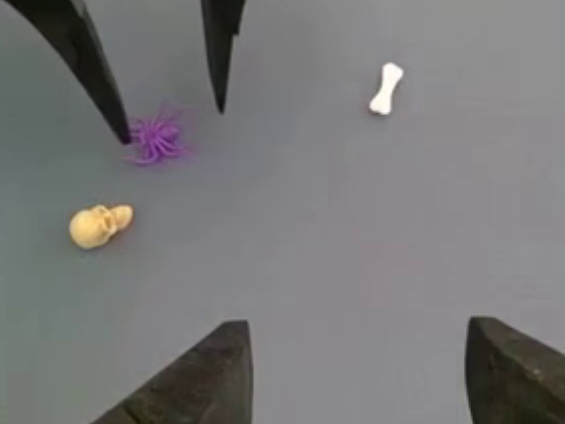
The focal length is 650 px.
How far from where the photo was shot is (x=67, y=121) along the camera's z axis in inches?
11.34

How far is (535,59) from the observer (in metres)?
0.315

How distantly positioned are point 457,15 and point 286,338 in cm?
18.0

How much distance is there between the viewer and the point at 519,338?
9.4 cm

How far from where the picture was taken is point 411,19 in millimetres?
319

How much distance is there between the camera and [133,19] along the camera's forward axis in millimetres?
310

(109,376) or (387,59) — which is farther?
(387,59)

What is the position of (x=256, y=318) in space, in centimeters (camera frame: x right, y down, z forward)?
(-1.0, 4.3, 26.0)

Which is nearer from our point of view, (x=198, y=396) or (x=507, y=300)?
(x=198, y=396)

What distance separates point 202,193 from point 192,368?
19.8cm

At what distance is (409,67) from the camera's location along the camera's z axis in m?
0.309

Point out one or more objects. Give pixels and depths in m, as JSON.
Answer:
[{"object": "spider", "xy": [157, 135], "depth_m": 0.284}, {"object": "skull", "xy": [99, 224], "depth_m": 0.258}]

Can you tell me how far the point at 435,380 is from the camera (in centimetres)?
25.4

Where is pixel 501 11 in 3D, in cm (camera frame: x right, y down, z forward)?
(10.8, -9.8, 32.5)

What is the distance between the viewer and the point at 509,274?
10.75 inches

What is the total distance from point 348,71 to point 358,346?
128 mm

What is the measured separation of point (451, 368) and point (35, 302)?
167 millimetres

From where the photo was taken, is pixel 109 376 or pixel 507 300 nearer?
pixel 109 376
